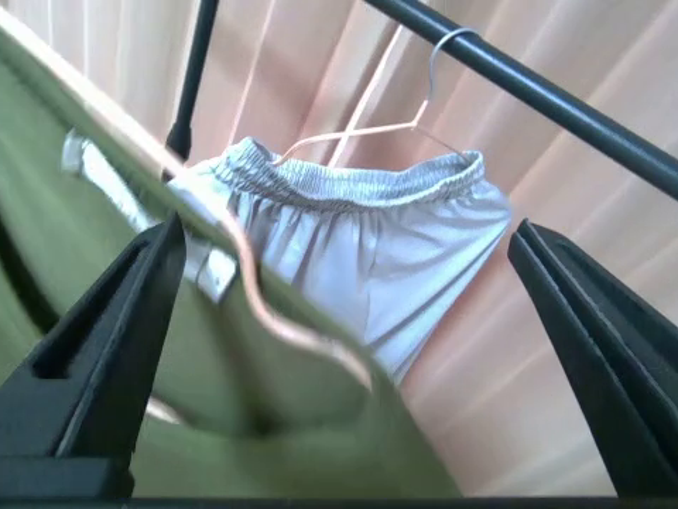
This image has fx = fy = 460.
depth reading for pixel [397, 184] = 45.2 cm.
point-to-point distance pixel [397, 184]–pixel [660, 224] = 32.2 cm.
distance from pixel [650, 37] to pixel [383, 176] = 29.5 cm.
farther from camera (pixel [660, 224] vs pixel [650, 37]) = Pixel [660, 224].
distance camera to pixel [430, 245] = 49.7 cm.
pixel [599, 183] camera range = 54.5 cm.
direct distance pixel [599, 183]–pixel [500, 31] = 20.7 cm.
